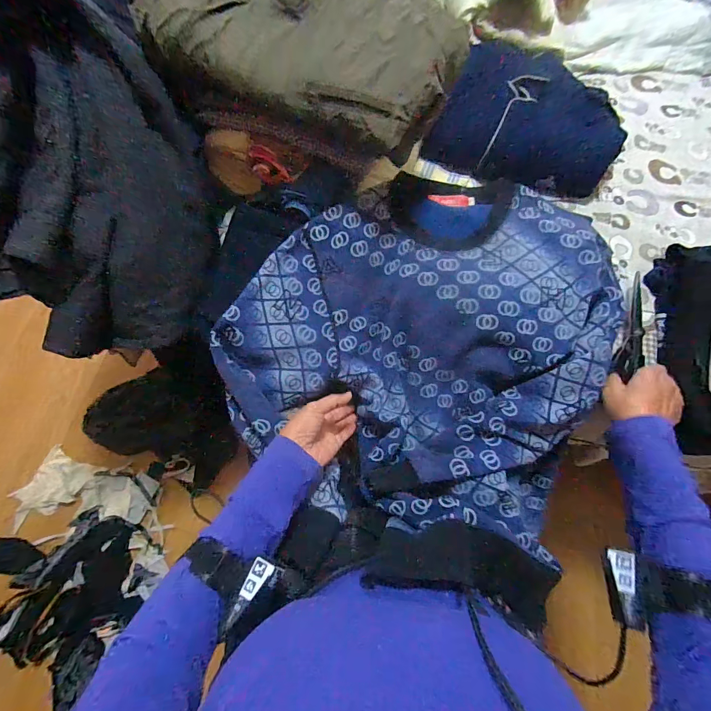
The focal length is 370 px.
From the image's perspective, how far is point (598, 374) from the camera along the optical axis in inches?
18.92

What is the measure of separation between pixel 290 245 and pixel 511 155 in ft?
1.390

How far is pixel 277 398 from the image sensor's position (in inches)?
20.99

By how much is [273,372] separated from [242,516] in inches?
7.87

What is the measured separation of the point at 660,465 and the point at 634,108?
2.240ft

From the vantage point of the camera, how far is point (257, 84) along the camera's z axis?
0.480 metres

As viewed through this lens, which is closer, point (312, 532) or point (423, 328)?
point (312, 532)

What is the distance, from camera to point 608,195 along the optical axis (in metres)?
0.636

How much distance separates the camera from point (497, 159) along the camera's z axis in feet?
2.091

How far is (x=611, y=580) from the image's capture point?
14.82 inches

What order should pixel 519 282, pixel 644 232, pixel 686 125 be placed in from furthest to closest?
1. pixel 686 125
2. pixel 644 232
3. pixel 519 282

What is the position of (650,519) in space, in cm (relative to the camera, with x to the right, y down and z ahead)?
(31.6, 17.6, 39.2)

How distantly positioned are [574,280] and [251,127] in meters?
0.487

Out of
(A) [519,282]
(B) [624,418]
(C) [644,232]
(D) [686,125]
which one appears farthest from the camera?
(D) [686,125]

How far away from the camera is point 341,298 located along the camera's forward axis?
1.761 ft

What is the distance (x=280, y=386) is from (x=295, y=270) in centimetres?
17.1

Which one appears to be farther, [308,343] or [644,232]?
[644,232]

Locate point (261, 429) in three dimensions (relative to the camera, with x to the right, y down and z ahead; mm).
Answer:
(-128, 100, 496)

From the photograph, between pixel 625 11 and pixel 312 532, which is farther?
pixel 625 11

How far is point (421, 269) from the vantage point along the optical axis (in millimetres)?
525

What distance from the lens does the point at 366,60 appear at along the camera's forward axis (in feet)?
1.505

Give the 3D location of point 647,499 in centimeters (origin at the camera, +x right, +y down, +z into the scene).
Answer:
(32.0, 15.8, 40.2)

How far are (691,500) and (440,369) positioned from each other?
30.2cm
